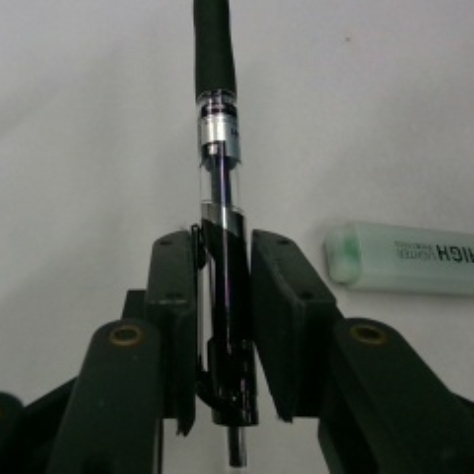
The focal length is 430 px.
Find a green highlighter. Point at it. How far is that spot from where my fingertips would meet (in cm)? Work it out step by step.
Where the fingertips would meet: at (222, 265), depth ≈ 11.4 cm
Green highlighter: at (384, 257), depth ≈ 15.4 cm
Ahead = object depth - fingertip depth = 15.4 - 11.4 = 4.0 cm
Right of the fingertips ≈ 6.2 cm
Down from the fingertips ≈ 0.0 cm
Distance = √(ahead² + right² + down²) = √(4.0² + 6.2² + 0.0²) = 7.4 cm
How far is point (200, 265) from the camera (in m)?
0.094
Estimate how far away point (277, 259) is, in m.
0.085
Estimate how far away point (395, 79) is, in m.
0.220
